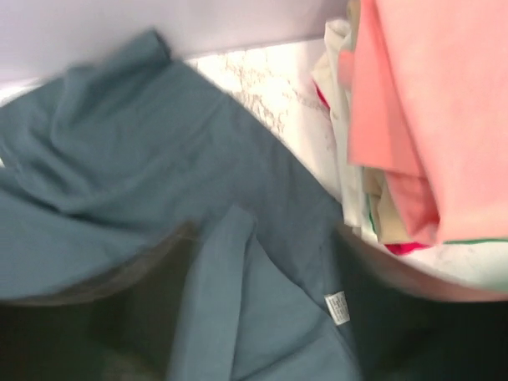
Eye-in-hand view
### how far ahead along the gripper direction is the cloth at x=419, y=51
13.5 centimetres.

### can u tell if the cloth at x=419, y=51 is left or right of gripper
Right.

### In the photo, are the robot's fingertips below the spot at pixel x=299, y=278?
No.

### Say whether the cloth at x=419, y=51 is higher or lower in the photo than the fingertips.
Higher.

